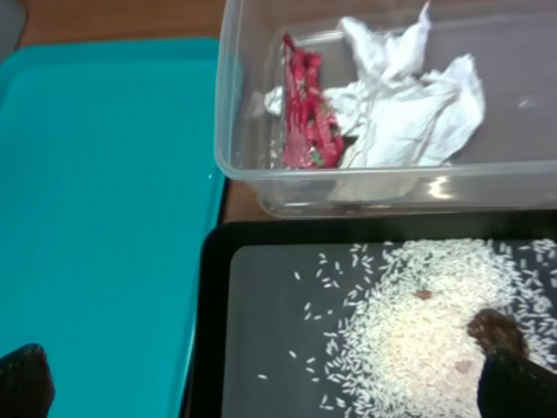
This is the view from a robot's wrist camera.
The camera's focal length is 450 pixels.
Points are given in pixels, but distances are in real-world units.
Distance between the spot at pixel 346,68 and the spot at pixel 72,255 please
~30.3 centimetres
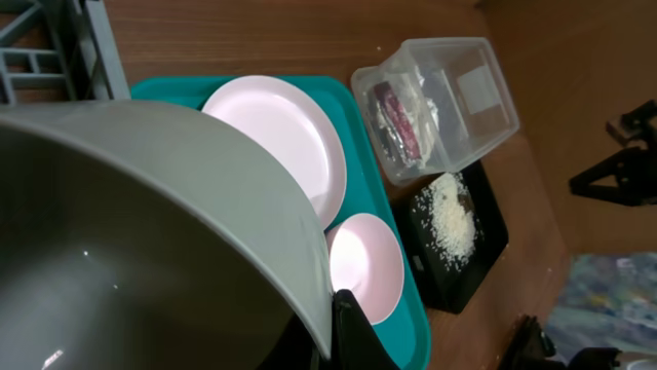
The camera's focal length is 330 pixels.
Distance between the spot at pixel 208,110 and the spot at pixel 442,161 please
~28.4 centimetres
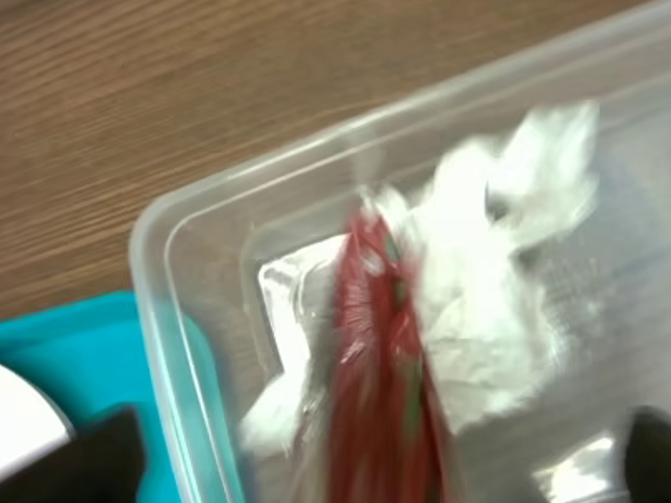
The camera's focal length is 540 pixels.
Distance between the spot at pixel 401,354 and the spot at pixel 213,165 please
~15.0 centimetres
